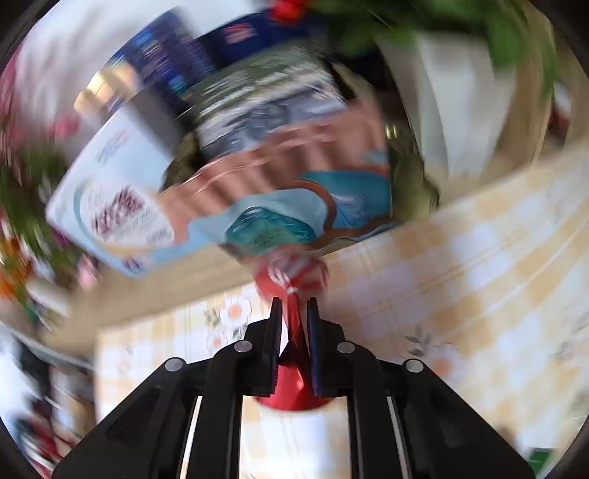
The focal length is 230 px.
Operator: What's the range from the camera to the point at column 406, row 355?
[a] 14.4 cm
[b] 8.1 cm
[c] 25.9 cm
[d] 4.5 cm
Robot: a
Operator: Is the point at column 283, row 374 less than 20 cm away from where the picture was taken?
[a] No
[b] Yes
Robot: b
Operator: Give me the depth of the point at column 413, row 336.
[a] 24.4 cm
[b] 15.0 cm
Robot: b
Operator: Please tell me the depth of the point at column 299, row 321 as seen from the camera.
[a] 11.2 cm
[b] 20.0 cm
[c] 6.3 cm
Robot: a
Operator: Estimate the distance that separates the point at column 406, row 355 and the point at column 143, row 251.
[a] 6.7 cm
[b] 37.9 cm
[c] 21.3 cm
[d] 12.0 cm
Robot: b
